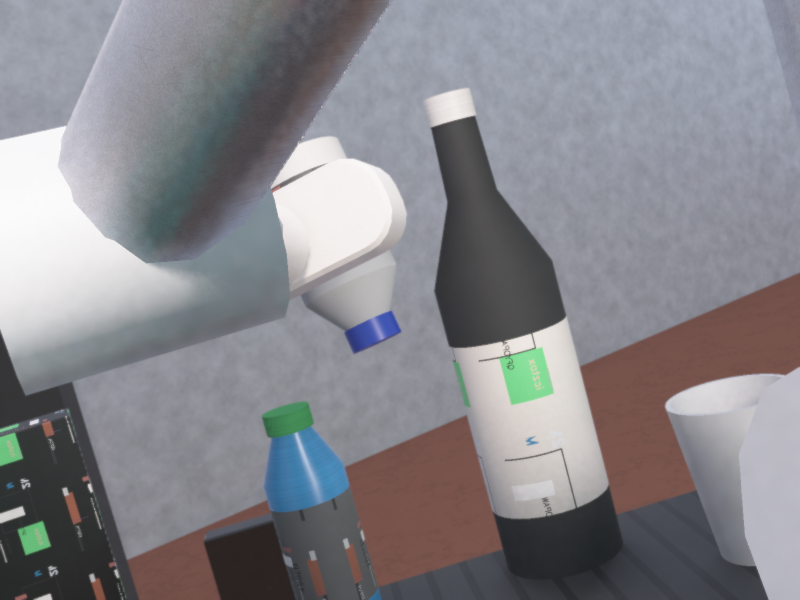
[request] Give an estimate of the distance between the surface at (261,441) and the bottle seen at (516,366).
[reply] 279 centimetres
[request] Is it more than 40 centimetres from the camera to the bottle seen at (516,366)? (Y/N)
[reply] Y
[request] How far do you reckon the surface at (255,330) is from the surface at (574,137)?
[reply] 161 centimetres
